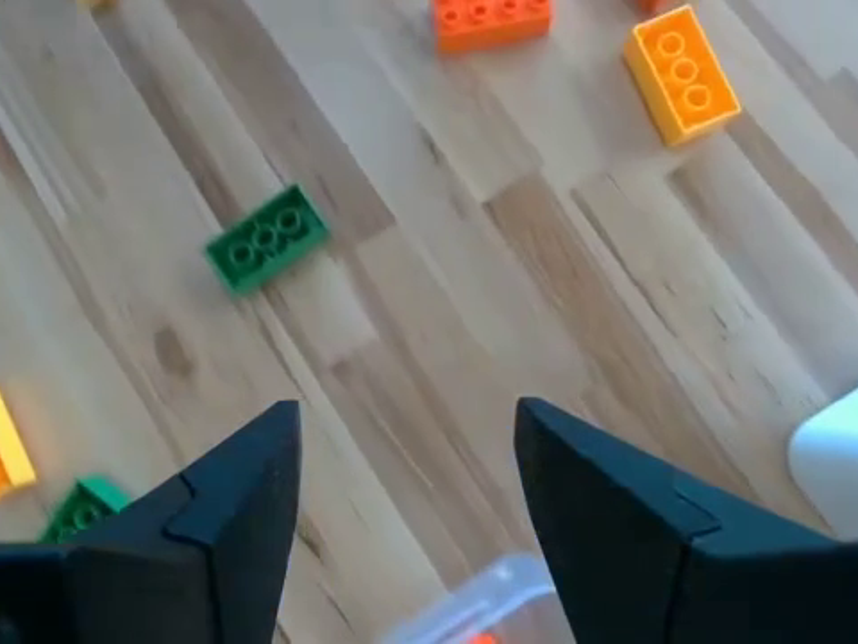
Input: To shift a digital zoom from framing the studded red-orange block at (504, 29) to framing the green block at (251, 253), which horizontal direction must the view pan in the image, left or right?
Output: left
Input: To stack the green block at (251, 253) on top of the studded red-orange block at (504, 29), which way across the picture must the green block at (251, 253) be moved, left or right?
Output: right
